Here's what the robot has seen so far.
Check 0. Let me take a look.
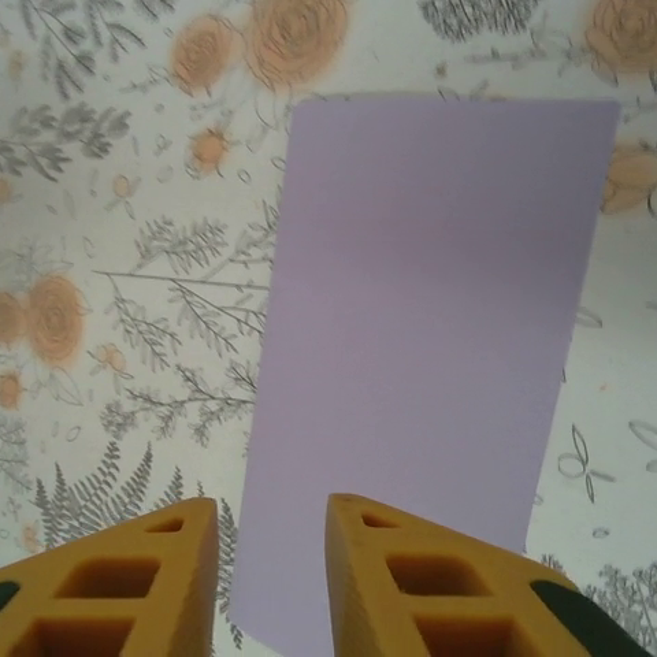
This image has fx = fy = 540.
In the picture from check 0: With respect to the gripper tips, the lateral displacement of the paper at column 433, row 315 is 0.051 m to the right.
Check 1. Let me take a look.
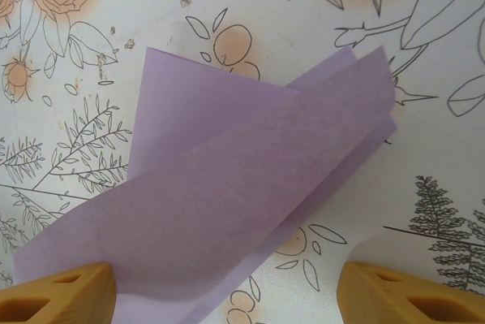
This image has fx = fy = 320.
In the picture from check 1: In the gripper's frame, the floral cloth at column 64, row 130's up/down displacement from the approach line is 0.025 m up.
